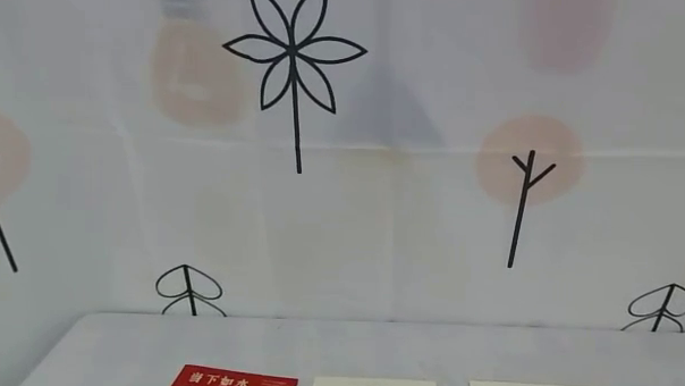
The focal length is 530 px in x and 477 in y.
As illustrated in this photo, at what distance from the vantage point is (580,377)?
59.6 centimetres

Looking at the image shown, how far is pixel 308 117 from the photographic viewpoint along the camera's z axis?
1.909 feet

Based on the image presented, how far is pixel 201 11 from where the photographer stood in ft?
1.801

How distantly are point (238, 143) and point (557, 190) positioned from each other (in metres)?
0.365

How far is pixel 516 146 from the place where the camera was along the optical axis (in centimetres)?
56.8

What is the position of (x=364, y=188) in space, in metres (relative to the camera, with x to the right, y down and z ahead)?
(0.027, -0.006, 0.618)

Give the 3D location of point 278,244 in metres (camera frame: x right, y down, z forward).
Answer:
(-0.078, 0.071, 0.670)

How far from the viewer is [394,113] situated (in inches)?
22.36

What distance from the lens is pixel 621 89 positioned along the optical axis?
0.524 meters

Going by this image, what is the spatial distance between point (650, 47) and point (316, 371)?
531 millimetres

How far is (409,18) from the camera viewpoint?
0.524 metres

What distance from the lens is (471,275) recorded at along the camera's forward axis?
2.170ft

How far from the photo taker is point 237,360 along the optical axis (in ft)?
2.151

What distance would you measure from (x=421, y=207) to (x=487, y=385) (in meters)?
0.241

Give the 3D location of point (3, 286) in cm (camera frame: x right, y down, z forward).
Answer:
(-38.7, 12.0, 64.5)

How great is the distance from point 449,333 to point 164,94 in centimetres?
47.2
